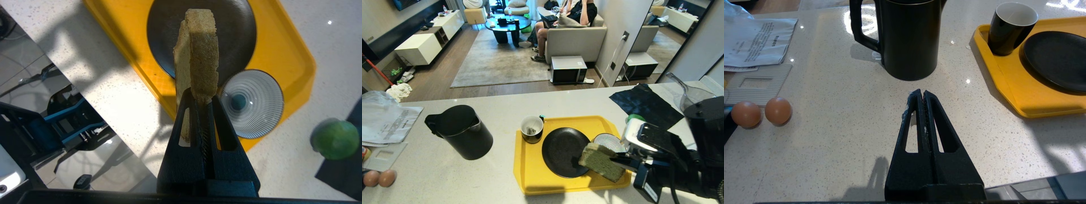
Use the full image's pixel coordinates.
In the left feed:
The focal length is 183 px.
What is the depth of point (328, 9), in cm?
36.3
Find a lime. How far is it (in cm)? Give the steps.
Position in the image: (335, 138)
Endpoints: (323, 156), (347, 121)
Size in pixels = √((347 - 323)² + (156 - 121)²) = 42 px
Real size ≈ 8.1 cm
Depth = focal length · real size / size in pixels = 183 · 8.1 / 42 = 35.3 cm
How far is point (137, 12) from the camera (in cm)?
31.3
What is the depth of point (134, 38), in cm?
31.6
